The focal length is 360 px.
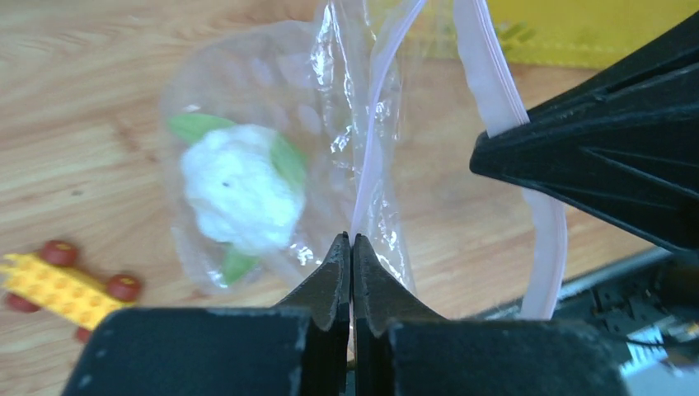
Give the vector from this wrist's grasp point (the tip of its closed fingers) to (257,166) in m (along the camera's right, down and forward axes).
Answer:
(-0.091, -0.051, 0.187)

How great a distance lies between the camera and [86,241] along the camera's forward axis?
0.337 meters

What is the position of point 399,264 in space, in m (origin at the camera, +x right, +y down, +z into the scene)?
(0.047, 0.068, 0.387)

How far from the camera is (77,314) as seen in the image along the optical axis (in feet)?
1.016

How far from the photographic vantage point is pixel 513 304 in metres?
0.407

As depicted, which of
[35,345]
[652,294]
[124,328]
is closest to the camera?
[124,328]

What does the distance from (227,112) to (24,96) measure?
7.25 inches

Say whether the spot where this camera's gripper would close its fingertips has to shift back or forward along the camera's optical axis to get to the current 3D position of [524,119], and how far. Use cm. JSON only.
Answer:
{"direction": "back", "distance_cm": 2.2}

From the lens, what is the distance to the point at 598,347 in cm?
3.3

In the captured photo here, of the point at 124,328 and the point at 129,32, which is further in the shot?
the point at 129,32

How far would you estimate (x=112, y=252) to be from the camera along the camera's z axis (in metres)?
0.341

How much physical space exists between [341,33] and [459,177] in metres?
0.201

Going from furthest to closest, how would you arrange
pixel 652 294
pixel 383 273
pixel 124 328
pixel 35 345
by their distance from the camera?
pixel 652 294, pixel 35 345, pixel 383 273, pixel 124 328

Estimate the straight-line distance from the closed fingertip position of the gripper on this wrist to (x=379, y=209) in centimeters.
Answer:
23.5

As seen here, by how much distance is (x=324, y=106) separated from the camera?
37.3 centimetres

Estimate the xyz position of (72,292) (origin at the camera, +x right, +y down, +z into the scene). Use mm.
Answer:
(-248, 80, 309)

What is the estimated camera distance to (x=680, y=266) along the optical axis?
16.20 inches

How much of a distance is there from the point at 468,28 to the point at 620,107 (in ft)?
0.177

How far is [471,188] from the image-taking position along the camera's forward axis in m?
0.402

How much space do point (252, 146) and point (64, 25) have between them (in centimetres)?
21.4

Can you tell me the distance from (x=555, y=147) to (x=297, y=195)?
258 millimetres

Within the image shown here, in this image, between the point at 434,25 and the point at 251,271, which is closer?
the point at 251,271

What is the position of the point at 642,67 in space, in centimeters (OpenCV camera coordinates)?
(8.8, -4.1, 10.8)

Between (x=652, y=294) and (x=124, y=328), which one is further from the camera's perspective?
(x=652, y=294)

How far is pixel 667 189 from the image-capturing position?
118 millimetres

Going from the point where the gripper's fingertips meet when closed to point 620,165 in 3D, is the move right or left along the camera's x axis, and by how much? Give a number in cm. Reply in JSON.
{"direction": "right", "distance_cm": 9.0}

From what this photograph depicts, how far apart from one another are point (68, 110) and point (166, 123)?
88 mm
